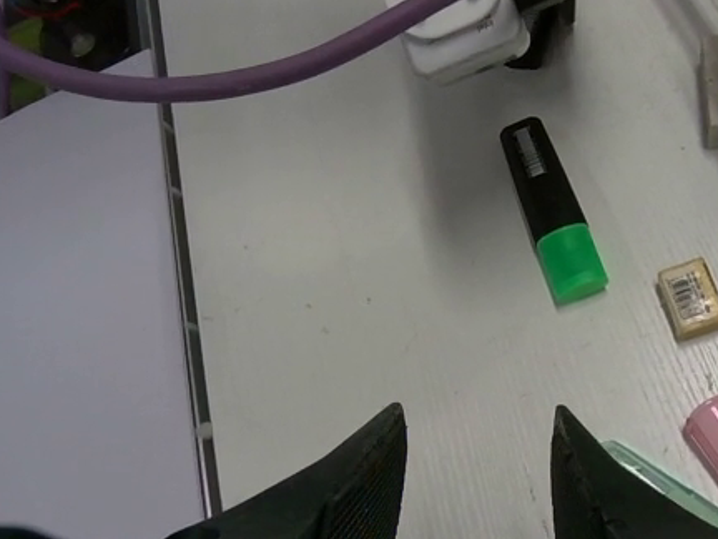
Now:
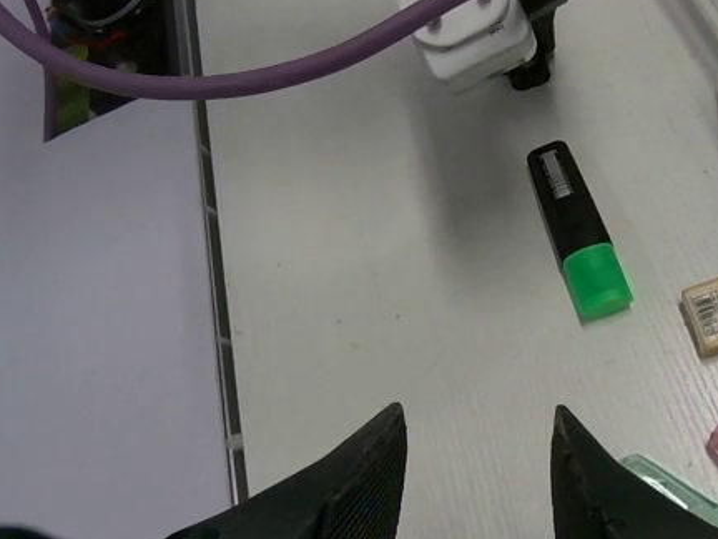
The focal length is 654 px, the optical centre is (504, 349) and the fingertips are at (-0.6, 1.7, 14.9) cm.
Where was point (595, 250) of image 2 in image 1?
[570, 231]
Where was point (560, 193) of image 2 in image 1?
[534, 172]
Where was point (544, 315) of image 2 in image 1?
[518, 298]
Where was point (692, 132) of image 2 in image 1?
[669, 107]
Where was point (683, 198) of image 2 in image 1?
[660, 176]
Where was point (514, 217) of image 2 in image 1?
[488, 196]
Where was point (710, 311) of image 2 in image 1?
[686, 294]
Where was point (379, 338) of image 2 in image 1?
[351, 323]
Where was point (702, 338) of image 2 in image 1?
[678, 321]
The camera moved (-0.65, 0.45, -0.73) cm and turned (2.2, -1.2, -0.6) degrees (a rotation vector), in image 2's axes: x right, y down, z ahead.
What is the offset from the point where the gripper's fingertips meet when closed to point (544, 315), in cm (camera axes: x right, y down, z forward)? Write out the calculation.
Same point in image 1: (518, 298)
Lens distortion: small
Without the rotation = (518, 298) rotated by (-2.2, 1.2, 0.6) degrees = (532, 323)
Shift in x = 532 - 544 = -12 px
Pixels from centre = 532 - 504 = 28 px
Depth = (focal length × move right - pixels from centre × move ahead) / shift = (654 × (-0.65) - 28 × (-0.73)) / (-12) = (-425.1 - (-20.44)) / (-12) = -404.66 / (-12) = 33.7 cm
Right of the camera = (x - centre x) × depth / focal length = (544 - 504) × 33.7 / 654 = 2.1 cm
Down from the camera = (y - centre y) × depth / focal length = (315 - 349) × 33.7 / 654 = -1.8 cm
From the fingertips = (right, down, depth) - fingertips = (2.1, -1.8, 33.7) - (-0.6, 1.7, 14.9) = (2.7, -3.5, 18.8) cm
Between the fingers? no
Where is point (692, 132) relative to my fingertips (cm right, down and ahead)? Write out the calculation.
Same point in image 1: (669, 107)
Lens distortion: small
Without the rotation = (669, 107) rotated by (-2.2, 1.2, 0.6) degrees = (684, 136)
Shift in x = 684 - 692 = -8 px, too small to triangulate
Depth ≈ 35.1 cm
Right of the camera = (x - centre x) × depth / focal length = (692 - 504) × 35.1 / 654 = 10.1 cm
Down from the camera = (y - centre y) × depth / focal length = (132 - 349) × 35.1 / 654 = -11.6 cm
From the fingertips = (right, down, depth) - fingertips = (10.1, -11.6, 35.1) - (-0.6, 1.7, 14.9) = (10.7, -13.3, 20.2) cm
Between the fingers? no
